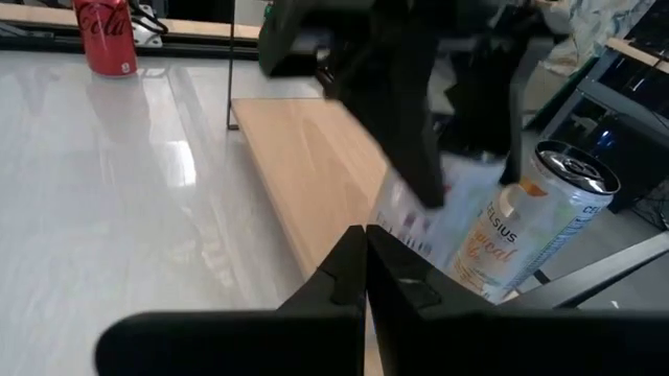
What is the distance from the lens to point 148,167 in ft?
1.32

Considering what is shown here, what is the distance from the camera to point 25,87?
1.498 feet

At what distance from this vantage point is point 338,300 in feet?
0.20

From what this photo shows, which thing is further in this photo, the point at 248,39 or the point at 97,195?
the point at 248,39

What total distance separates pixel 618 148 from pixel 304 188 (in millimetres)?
2575

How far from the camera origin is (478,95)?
0.20 meters

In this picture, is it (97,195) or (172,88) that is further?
(172,88)

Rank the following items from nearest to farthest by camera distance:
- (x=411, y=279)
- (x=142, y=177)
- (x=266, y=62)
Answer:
(x=411, y=279) → (x=266, y=62) → (x=142, y=177)

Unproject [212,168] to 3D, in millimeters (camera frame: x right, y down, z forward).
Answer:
(-153, -22, 428)

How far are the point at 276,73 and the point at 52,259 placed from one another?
28.6 cm

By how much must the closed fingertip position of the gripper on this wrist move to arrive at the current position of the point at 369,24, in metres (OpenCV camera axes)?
(0.004, -0.086, 0.031)

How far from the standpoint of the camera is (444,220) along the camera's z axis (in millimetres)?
177

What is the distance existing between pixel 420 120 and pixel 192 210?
29.9 centimetres

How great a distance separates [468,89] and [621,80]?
2.76m

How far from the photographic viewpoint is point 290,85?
645 millimetres

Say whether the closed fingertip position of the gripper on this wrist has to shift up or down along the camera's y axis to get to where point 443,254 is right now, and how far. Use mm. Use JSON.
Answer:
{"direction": "down", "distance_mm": 20}

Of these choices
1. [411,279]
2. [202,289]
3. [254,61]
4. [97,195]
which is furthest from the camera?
[254,61]

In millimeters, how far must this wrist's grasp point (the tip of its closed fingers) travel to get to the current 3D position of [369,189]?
293

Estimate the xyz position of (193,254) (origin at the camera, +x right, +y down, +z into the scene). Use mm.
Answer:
(-138, 68, 333)

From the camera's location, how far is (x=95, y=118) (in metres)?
0.45

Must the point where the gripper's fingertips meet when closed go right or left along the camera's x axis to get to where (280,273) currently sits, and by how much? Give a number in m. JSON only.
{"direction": "left", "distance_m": 0.064}

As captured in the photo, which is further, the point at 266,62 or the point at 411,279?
the point at 266,62

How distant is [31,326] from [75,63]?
1.450ft

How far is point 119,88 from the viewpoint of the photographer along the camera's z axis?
1.661 feet

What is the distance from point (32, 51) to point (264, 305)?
0.56m

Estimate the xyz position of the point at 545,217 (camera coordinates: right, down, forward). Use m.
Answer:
(0.141, 0.021, 0.224)

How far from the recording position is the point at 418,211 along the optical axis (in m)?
0.18
